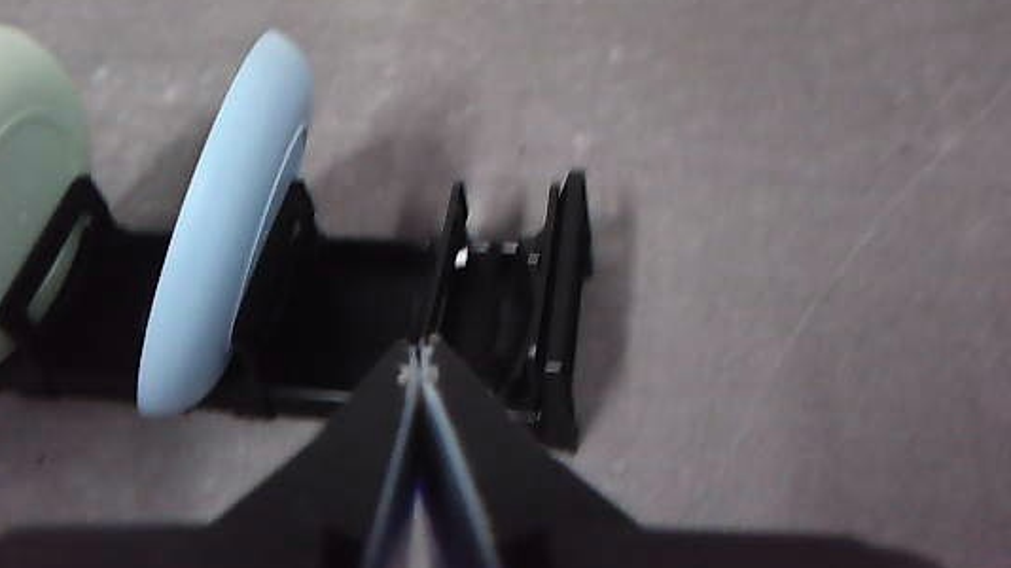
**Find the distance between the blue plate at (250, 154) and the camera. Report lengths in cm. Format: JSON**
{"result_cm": 35.7}

